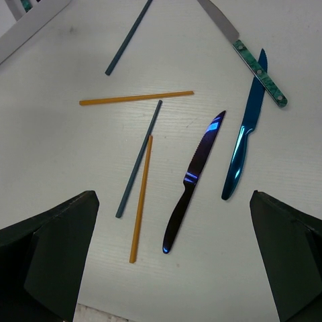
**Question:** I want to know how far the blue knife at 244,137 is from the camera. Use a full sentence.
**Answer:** The blue knife at 244,137 sits 35.5cm from the camera.

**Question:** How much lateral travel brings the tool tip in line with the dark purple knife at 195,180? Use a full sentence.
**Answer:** The side offset from the fingertips to the dark purple knife at 195,180 works out to 3.1cm to the right.

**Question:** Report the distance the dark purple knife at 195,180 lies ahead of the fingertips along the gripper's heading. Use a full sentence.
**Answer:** The fingertips would draw level with the dark purple knife at 195,180 after a forward move of 13.9cm.

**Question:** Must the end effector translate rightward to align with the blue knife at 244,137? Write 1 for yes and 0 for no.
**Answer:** 1

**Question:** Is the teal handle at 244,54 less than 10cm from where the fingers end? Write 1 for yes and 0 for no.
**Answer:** 0

